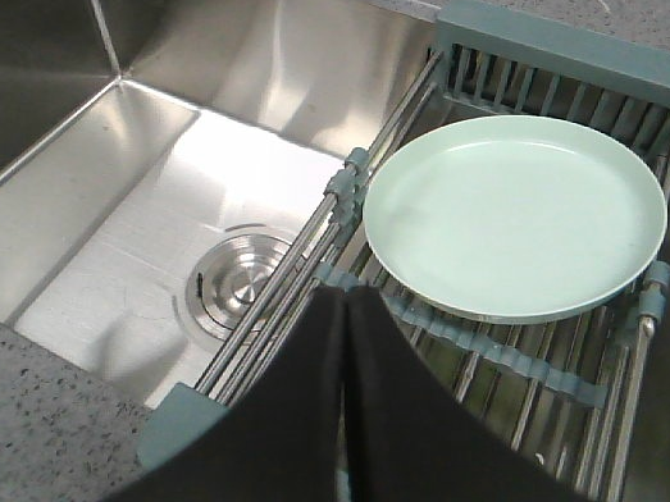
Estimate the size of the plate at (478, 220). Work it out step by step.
Real size ≈ 17.8 cm
Edges: (363, 220), (666, 220)
Apparent size = 666 - 363 = 303 px
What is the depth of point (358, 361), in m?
0.09
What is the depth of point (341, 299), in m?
0.11
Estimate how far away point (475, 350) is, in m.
0.38
